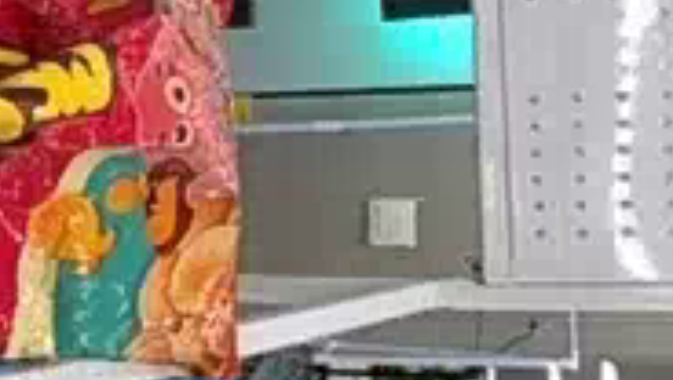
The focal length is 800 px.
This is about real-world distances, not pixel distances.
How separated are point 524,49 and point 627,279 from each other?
0.481 ft

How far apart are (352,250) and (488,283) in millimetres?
1685

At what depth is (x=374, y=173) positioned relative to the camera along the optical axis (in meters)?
2.164

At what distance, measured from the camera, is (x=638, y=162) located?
49.1 centimetres

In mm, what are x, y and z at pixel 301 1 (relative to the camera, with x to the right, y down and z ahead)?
(-101, -526, 2182)

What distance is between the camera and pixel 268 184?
2199 mm

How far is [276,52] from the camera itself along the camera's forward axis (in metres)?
2.191

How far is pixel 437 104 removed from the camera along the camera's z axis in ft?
7.163

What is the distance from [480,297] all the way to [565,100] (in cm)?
12.8

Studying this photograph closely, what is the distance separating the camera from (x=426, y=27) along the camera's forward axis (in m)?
2.164

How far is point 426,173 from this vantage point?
2153mm

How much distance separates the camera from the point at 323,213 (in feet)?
7.167

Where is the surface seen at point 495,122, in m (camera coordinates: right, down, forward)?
(0.094, -0.042, 0.495)

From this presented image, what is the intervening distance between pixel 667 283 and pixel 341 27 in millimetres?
1764

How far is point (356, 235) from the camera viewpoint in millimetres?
2176

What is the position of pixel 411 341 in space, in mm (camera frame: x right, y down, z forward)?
(188, 398, 2212)

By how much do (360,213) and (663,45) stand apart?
1697 mm

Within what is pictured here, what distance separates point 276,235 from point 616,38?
176.0 cm
